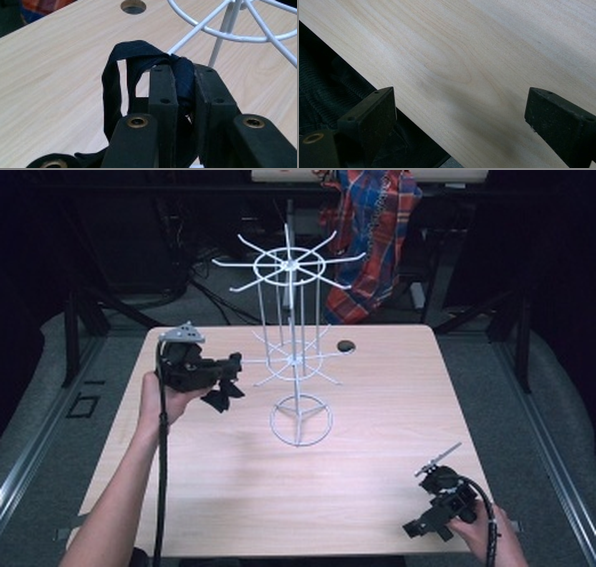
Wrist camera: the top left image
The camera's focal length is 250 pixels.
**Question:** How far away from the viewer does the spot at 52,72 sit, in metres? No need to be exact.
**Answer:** 0.37 m

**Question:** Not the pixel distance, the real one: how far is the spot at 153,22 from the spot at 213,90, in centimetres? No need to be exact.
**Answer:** 39 cm

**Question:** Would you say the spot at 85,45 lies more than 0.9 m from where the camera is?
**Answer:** No

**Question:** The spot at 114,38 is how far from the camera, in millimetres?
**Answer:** 425 mm

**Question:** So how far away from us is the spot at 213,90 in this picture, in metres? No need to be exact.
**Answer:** 0.09 m

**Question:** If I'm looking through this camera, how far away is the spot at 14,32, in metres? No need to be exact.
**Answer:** 0.42 m

